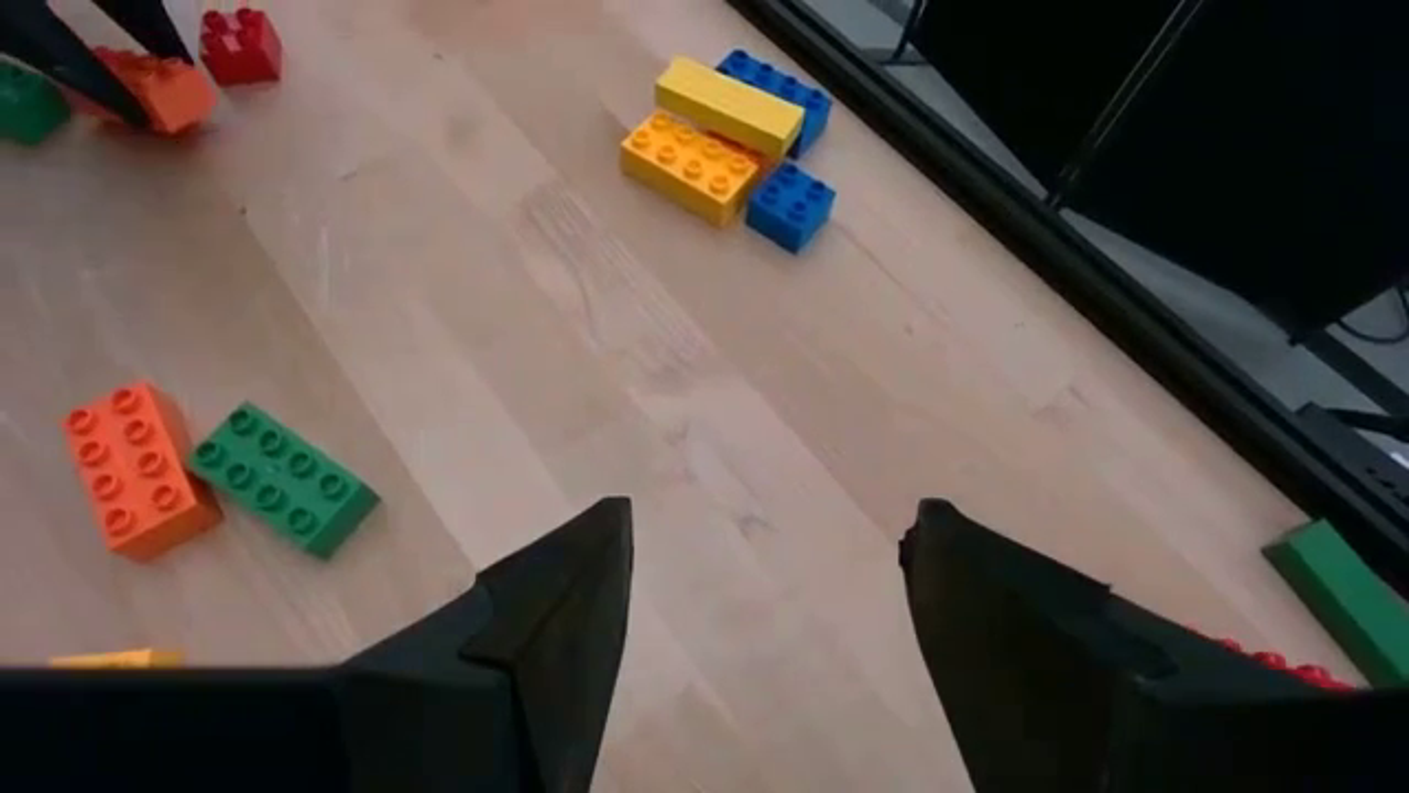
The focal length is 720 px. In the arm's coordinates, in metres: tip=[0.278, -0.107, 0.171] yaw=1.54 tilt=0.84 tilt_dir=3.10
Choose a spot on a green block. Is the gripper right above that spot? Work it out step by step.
Green block: pixel (280, 476)
Where the gripper would land: (727, 672)
Offset right in the image: about -0.172 m
Offset up in the image: about 0.067 m
Image right, in the arm's axes = (cos(yaw), sin(yaw)) = (cos(1.54), sin(1.54)) = (0.031, 1.000)
Image up, in the arm's axes = (-sin(yaw), cos(yaw)) = (-1.000, 0.031)
Move = offset right * image right + offset up * image up = -0.172 * (0.031, 1.000) + 0.067 * (-1.000, 0.031) = (-0.072, -0.170) m
New position = tip + move = (0.278, -0.107) + (-0.072, -0.170) = (0.206, -0.277) m
Length of the move = sqrt((-0.072)^2 + (-0.170)^2) = 0.185 m
Lined up (within 0.02 m)? 0.185 >= 0.02, so no
